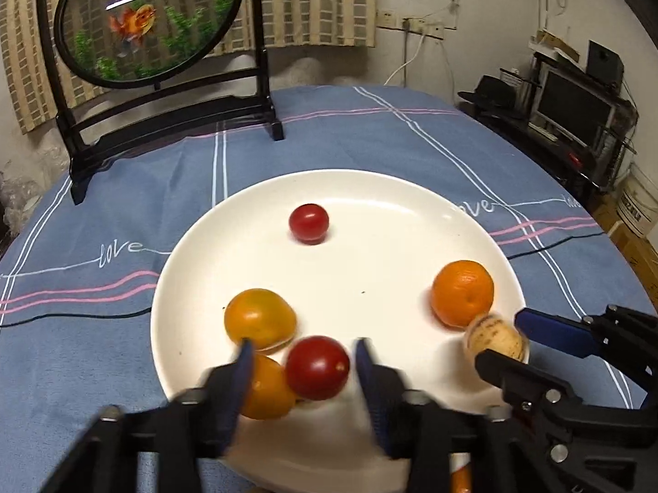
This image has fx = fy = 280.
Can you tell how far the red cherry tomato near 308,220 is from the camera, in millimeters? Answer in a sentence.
The distance between the lens and the red cherry tomato near 308,220 is 213 mm.
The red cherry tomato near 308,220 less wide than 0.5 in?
No
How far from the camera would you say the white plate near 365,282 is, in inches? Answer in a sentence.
The distance from the camera to the white plate near 365,282 is 8.1 in.
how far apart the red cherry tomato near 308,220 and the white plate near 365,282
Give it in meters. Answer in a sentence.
The estimated distance from the white plate near 365,282 to the red cherry tomato near 308,220 is 0.063 m.
